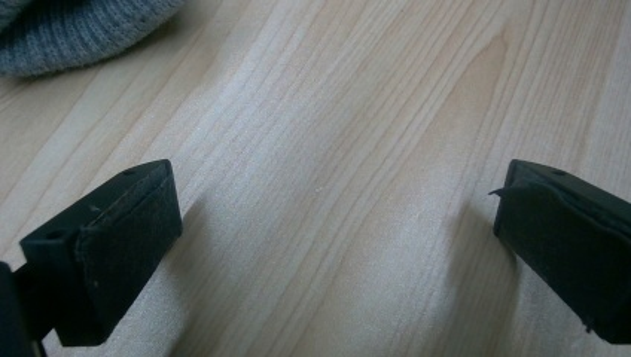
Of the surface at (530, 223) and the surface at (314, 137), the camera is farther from the surface at (314, 137).
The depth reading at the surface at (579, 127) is 10.9 cm.
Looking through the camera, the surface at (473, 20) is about 12.9 cm away.
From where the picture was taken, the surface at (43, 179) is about 10.0 cm away.
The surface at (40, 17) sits 10.9 cm from the camera.
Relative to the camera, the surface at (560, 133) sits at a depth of 10.8 cm.
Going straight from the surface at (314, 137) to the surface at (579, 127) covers 9.0 cm.
